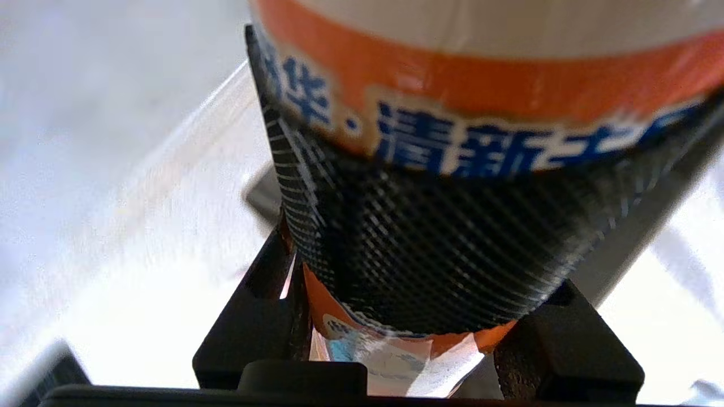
[request] I want to know how far the point at (103, 203) is from the camera. Roughly is fine. Answer in a sentence.
[reply] The distance from the camera to the point at (103, 203) comes out to 494 millimetres.
[request] How far does the point at (669, 219) lie from the point of view of this shot? Roughly is fine. Answer in a sentence.
[reply] The point at (669, 219) appears at a camera distance of 404 millimetres.
[request] Not the pixel distance, the real one: how far is the point at (185, 178) from the point at (203, 207)? Roughly is fine. Answer in a sentence.
[reply] The 3D distance between the point at (185, 178) and the point at (203, 207) comes to 55 millimetres.
[request] From this vantage point, how far off is the point at (236, 229)? Roughly is fine. Answer in a sentence.
[reply] Along the camera's viewing axis, the point at (236, 229) is 483 millimetres out.
[request] Which one is more distant from the lens: the point at (203, 207) or the point at (671, 233)? Answer in a sentence.
[reply] Checking the point at (203, 207) against the point at (671, 233), the farther from the camera turns out to be the point at (203, 207).
[request] what depth is the point at (185, 178) at
Roughly is fine. Answer in a sentence.
[reply] In camera coordinates, the point at (185, 178) has a depth of 518 millimetres.
[request] what depth is the point at (650, 358) at
Roughly is fine. Answer in a sentence.
[reply] From the viewpoint of this photo, the point at (650, 358) is 367 millimetres away.
[request] Roughly how far is the point at (669, 219) from the point at (650, 358) in the actual scene? Roughly is fine. Answer in a sentence.
[reply] As the crow flies, the point at (669, 219) to the point at (650, 358) is 153 millimetres.
